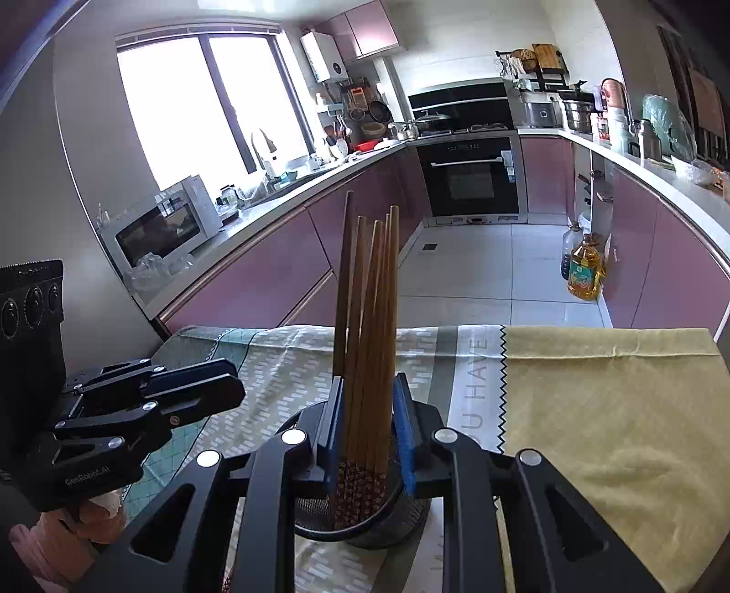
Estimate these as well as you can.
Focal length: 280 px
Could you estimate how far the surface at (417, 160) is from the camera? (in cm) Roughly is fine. 198 cm.
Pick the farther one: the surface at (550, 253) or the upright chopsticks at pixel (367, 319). The surface at (550, 253) is further.
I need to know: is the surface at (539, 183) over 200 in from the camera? no
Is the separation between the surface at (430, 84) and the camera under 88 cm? no
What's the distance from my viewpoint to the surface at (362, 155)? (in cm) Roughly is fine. I'd say 173 cm.
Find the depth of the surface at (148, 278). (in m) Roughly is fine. It's 0.56 m away.
